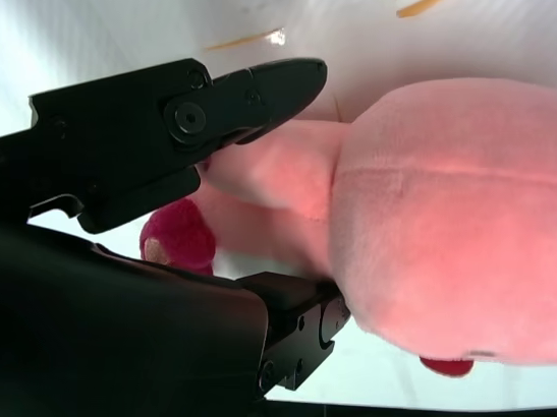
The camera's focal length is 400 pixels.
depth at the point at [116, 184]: 8 centimetres
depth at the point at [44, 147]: 7 centimetres
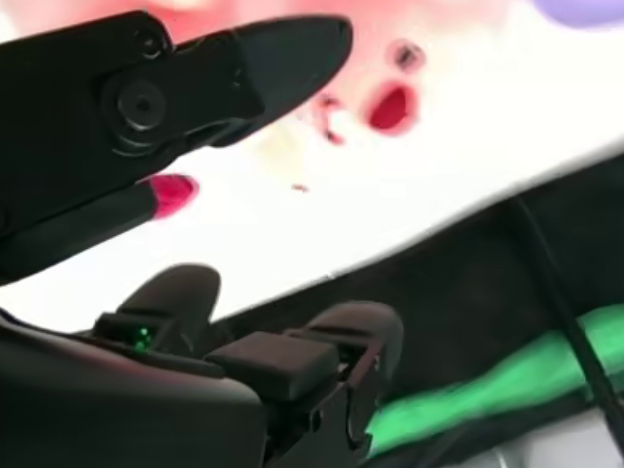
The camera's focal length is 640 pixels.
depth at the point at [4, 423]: 6 centimetres
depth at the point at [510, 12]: 35 centimetres
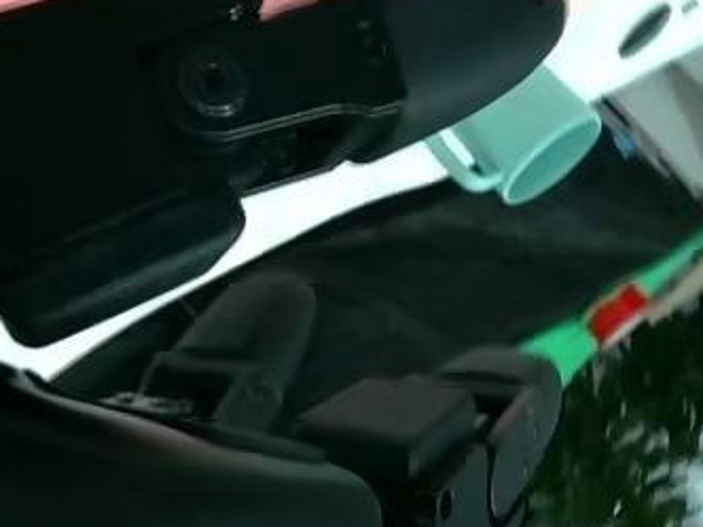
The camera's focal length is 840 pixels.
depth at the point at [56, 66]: 8 centimetres
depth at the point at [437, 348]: 93 centimetres
